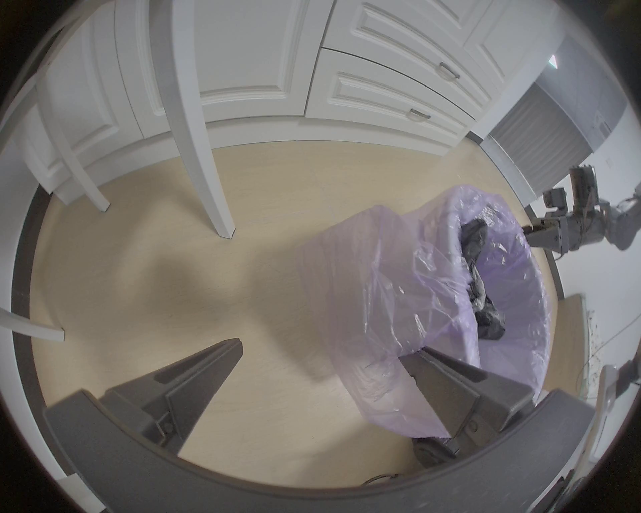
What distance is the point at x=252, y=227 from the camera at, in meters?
Maybe 0.323 metres.
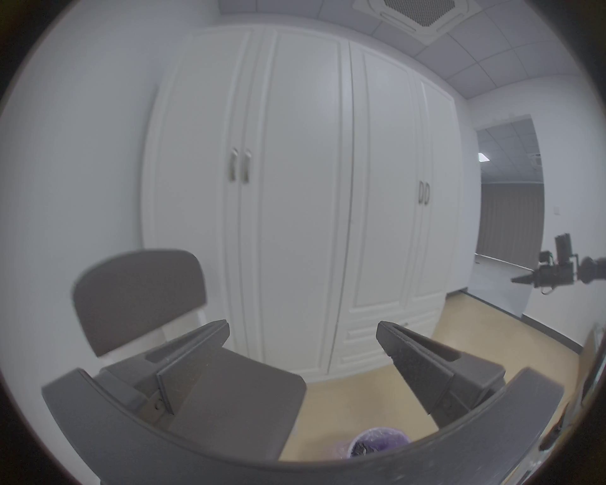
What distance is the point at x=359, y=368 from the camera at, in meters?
Maybe 0.792 metres.
